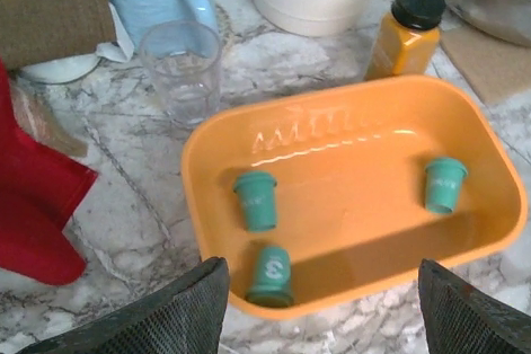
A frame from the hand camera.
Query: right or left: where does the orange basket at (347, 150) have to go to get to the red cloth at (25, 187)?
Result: left
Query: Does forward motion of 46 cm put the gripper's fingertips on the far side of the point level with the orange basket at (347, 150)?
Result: yes
